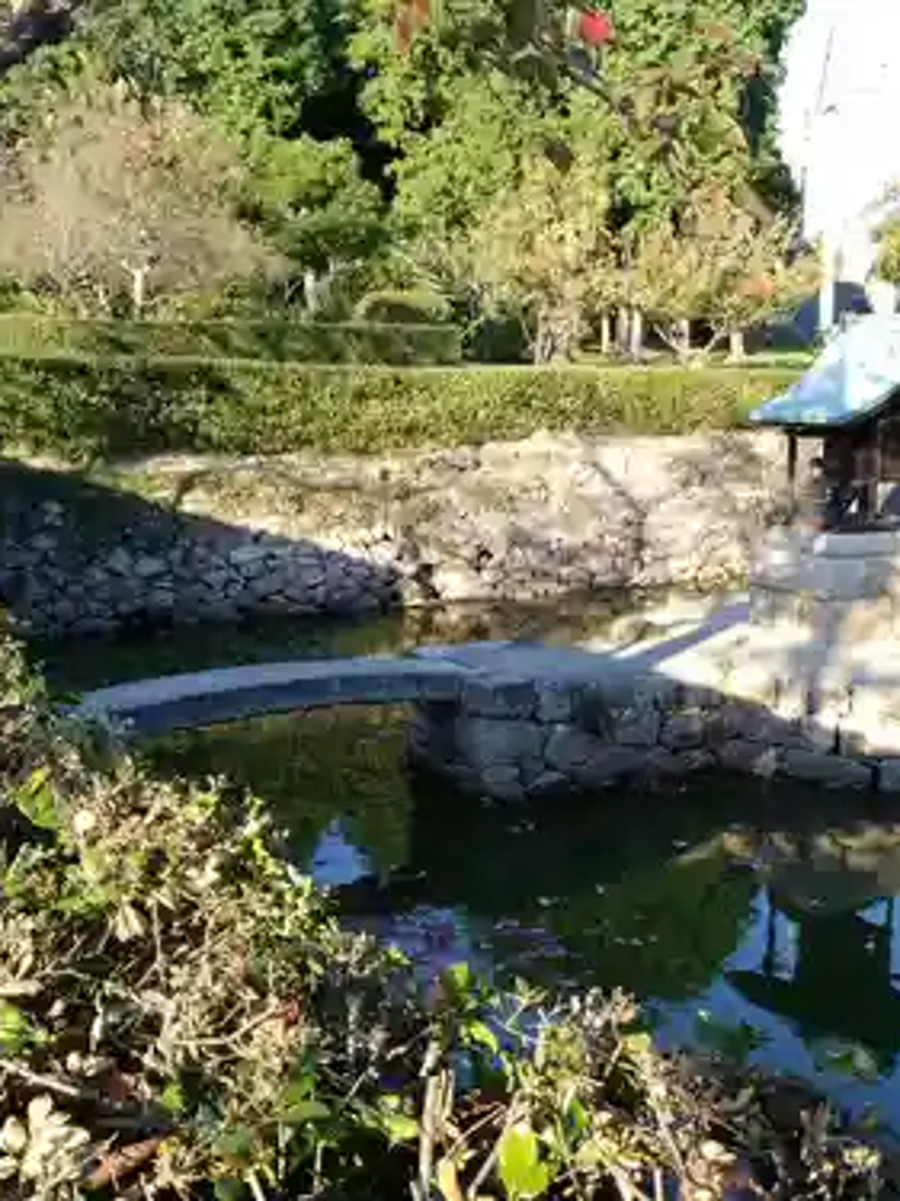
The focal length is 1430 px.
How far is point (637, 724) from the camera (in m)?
10.23
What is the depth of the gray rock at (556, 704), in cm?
998.4
